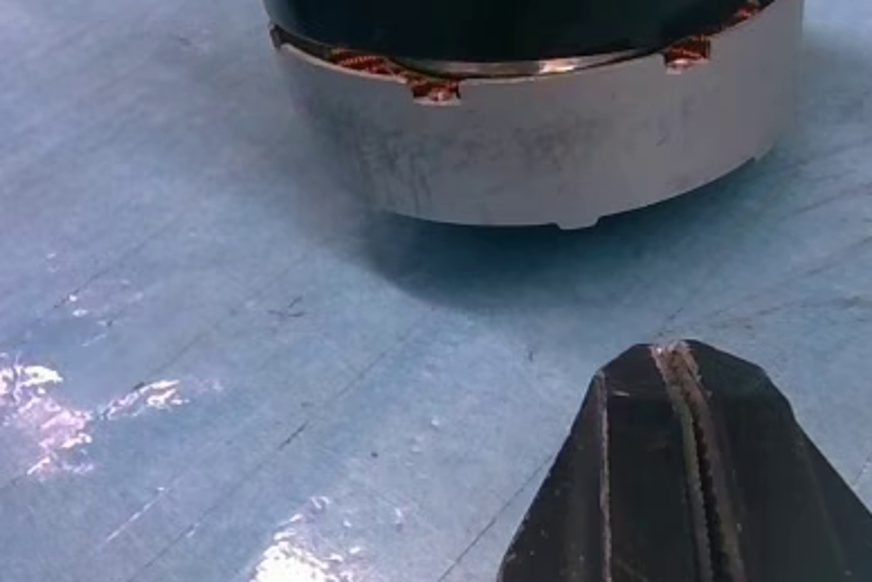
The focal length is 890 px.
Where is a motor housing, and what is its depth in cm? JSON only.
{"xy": [542, 138], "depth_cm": 13.1}
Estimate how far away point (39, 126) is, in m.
0.220
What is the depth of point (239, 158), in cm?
19.5
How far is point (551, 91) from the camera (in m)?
0.128
